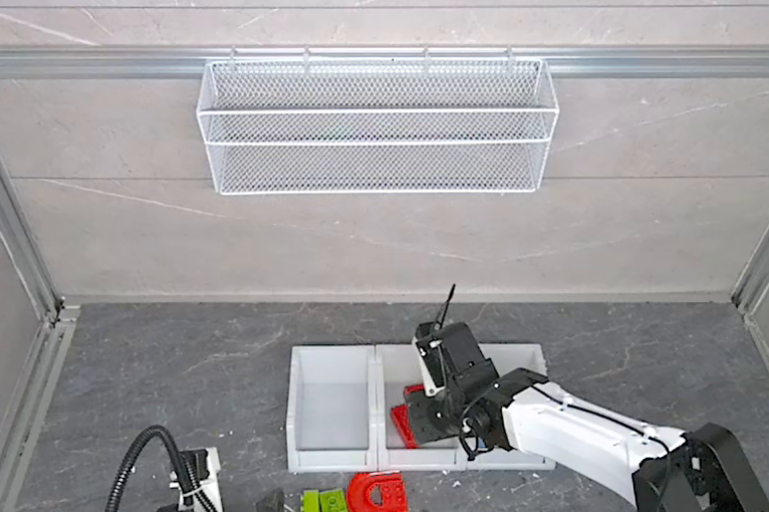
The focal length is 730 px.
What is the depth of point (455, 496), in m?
1.002
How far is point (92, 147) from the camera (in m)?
1.047
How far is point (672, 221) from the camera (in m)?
1.152
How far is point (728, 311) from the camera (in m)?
1.252
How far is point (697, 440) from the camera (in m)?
0.578
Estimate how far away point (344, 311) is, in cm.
122.3
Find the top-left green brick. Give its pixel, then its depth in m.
(310, 501), 0.962 m
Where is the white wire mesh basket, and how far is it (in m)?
(258, 135), 0.903 m
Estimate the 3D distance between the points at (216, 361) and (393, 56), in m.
0.524
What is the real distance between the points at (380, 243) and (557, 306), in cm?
31.5
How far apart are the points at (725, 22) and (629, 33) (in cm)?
11.7
